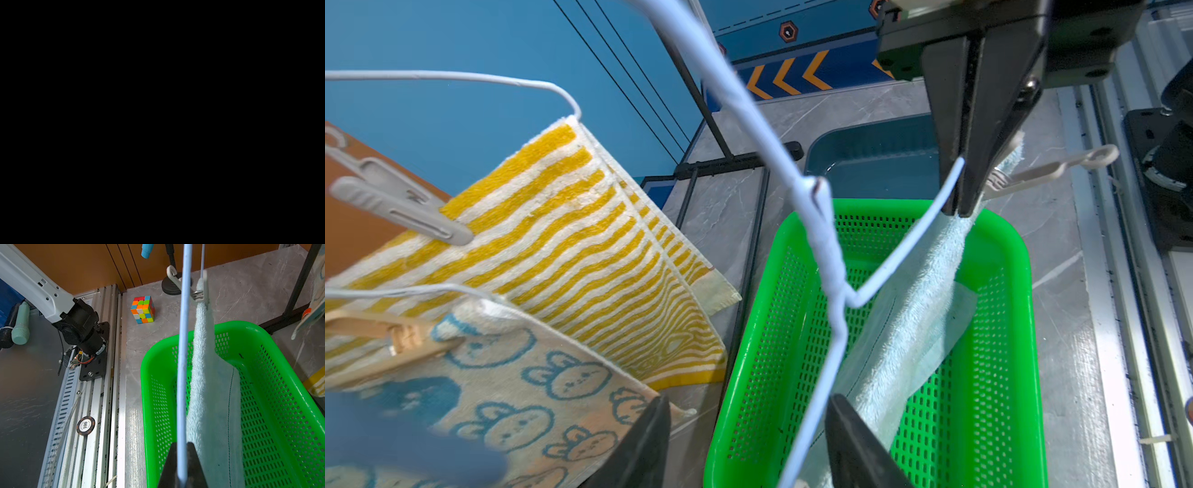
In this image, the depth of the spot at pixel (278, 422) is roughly 11.8 inches.
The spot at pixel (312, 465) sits 9.3 inches from the camera.
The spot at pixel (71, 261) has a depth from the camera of 25.1 inches.
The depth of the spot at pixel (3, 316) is 27.8 inches.
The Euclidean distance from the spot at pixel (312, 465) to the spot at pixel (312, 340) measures 11.3 inches.
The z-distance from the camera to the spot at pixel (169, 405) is 15.0 inches.
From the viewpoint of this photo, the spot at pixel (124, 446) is 15.1 inches away.
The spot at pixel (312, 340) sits 14.9 inches from the camera.
